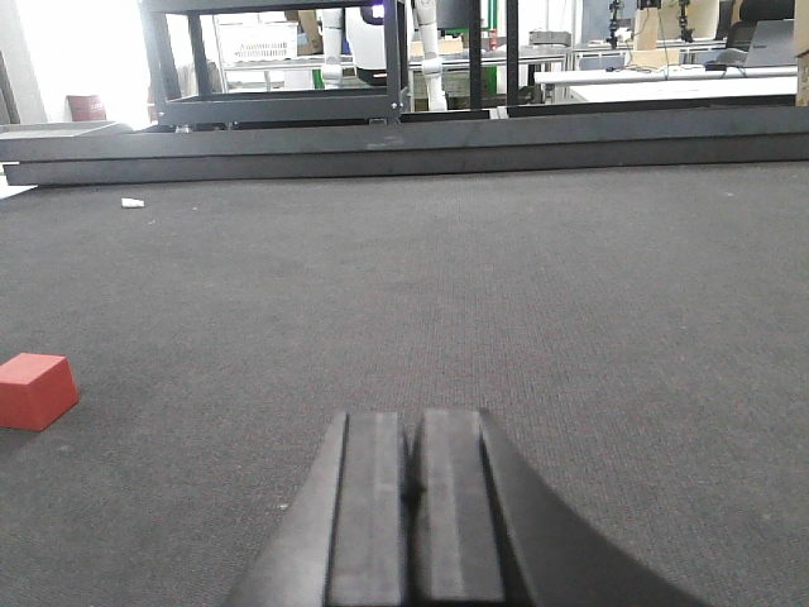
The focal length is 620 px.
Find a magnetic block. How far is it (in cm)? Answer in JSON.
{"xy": [36, 388], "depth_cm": 38.3}
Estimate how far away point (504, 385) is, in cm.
40.6
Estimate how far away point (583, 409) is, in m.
0.378
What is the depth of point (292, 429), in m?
0.374
